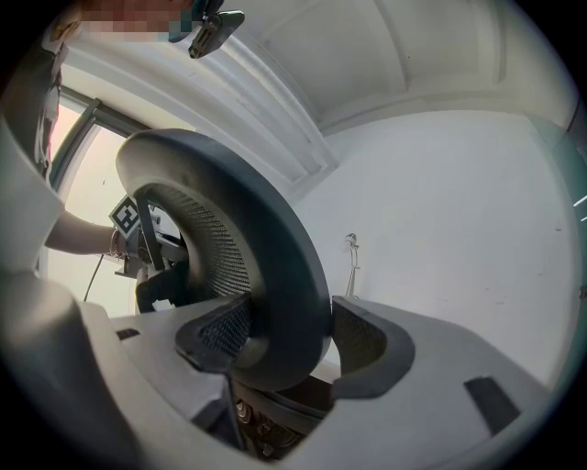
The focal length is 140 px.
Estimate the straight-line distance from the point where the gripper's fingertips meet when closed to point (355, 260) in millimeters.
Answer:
719

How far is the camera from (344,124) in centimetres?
142.3

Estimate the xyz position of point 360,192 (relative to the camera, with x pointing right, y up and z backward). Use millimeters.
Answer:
(502, 300, -977)

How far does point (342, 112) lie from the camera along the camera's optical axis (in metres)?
1.497

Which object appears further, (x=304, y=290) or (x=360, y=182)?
(x=360, y=182)

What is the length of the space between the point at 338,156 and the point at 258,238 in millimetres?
1423

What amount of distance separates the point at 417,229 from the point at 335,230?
55.7 centimetres

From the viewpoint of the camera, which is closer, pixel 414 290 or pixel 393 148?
pixel 414 290

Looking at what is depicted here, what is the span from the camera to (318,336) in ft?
0.241

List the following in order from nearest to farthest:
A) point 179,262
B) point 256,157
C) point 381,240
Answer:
point 179,262 → point 381,240 → point 256,157

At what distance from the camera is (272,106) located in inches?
28.57

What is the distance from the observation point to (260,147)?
1125 millimetres

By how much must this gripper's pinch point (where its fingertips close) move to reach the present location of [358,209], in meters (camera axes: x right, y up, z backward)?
(0.468, 0.213, -0.848)

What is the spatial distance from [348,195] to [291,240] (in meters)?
1.095

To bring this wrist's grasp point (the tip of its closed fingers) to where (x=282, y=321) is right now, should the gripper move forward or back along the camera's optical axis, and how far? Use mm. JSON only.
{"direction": "back", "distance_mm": 31}

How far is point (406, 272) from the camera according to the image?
65.0cm

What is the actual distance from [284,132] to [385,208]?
36.76 inches

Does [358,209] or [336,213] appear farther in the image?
[336,213]

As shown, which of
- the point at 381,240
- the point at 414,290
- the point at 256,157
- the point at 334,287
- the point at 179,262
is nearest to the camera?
the point at 179,262

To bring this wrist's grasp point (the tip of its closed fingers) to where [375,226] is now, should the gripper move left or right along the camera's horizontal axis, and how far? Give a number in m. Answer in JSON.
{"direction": "right", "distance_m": 0.542}

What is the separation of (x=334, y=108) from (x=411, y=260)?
7.254 feet

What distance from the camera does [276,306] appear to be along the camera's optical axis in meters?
0.075

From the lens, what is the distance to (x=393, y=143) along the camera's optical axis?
35.11 inches

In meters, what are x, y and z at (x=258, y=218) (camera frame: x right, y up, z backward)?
(-0.018, 0.007, -0.067)

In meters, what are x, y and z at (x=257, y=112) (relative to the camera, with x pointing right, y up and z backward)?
(-0.262, 0.830, -0.771)

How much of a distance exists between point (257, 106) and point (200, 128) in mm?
417

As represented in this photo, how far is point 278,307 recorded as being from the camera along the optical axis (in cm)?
7.5
